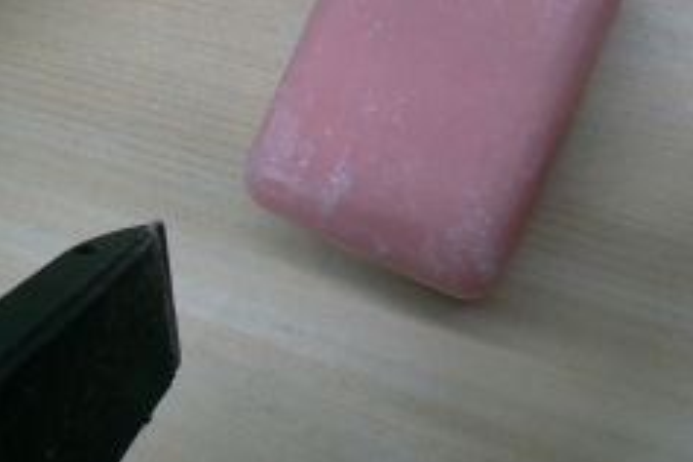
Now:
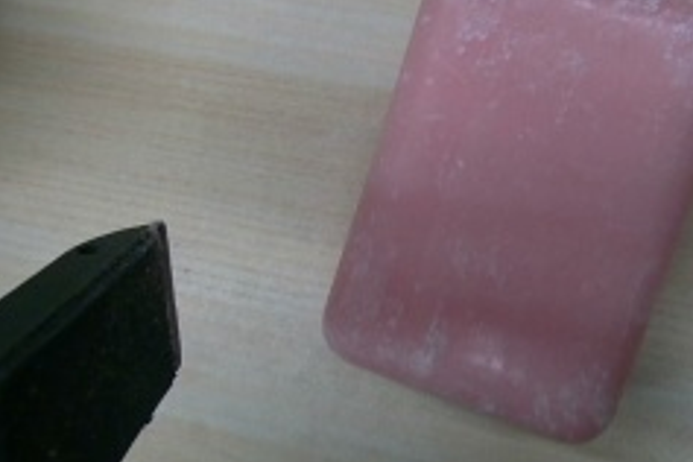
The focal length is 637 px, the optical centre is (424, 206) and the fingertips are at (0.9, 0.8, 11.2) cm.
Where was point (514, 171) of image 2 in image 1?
[424, 33]
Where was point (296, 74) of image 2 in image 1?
out of view
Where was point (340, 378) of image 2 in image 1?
[261, 256]
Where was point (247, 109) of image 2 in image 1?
[208, 5]
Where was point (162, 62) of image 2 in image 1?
out of view
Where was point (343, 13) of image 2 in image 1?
out of view
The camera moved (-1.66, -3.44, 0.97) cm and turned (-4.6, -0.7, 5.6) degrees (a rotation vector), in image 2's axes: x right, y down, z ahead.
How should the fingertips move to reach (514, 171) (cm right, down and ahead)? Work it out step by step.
Match in image 1: (424, 33)
Lens distortion: small
Without the rotation = (424, 33) rotated by (4.6, 0.7, -5.6) degrees = (412, -23)
Parallax in y = -23 − 171 = -194 px
Pixels from centre = -23 − 206 = -229 px
Depth = (focal length × move down − pixels from centre × move ahead) ÷ parallax = (637 × (-3.44) − (-229) × 0.97) ÷ (-194) = (-2191.28 − (-222.13)) ÷ (-194) = -1969.15 ÷ (-194) = 10.2 cm
Right of the camera = (x − centre x) × depth ÷ focal length = (514 − 424) × 10.2 ÷ 637 = 1.4 cm
Down from the camera = (y − centre y) × depth ÷ focal length = (171 − 206) × 10.2 ÷ 637 = -0.6 cm
From the fingertips = (right, down, depth) − fingertips = (1.4, -0.6, 10.2) − (0.9, 0.8, 11.2) = (0.5, -1.4, -1.0) cm
Would the fingertips close on that exact spot? maybe
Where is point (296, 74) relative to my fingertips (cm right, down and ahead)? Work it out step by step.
Match in image 1: out of view, so can't triangulate
Estimated depth ≈ 13.8 cm
Right of the camera = (x − centre x) × depth ÷ focal length = (296 − 424) × 13.8 ÷ 637 = -2.8 cm
Down from the camera = (y − centre y) × depth ÷ focal length = (74 − 206) × 13.8 ÷ 637 = -2.9 cm
From the fingertips = (right, down, depth) − fingertips = (-2.8, -2.9, 13.8) − (0.9, 0.8, 11.2) = (-3.7, -3.7, 2.6) cm
Would the fingertips close on that exact spot? no
